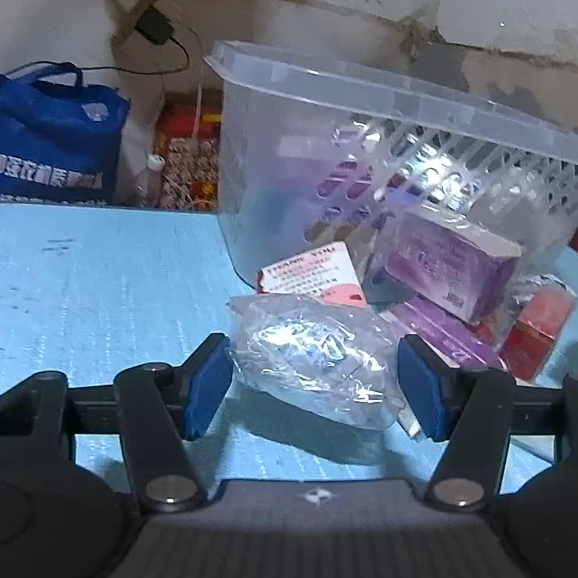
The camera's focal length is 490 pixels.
Operator: To hold on to the purple box at (453, 261) with a single half-width crop, which side should I cut away, left or right?
Robot: left
Operator: Which direction, left or right, would you tug the blue shopping bag at (47, 141) to get it farther from the middle of the image?
Robot: left
